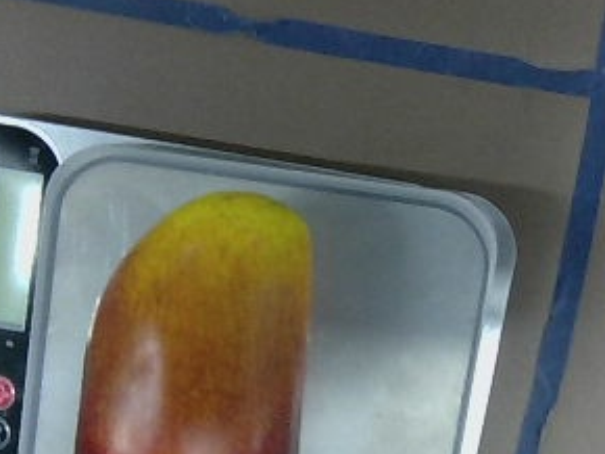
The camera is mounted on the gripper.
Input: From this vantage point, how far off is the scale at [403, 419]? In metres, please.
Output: 0.340m.
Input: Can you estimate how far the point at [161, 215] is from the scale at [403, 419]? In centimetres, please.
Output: 11.1cm.
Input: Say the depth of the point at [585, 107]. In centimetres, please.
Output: 35.0cm.
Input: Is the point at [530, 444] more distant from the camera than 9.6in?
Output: Yes.
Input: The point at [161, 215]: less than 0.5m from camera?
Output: Yes.
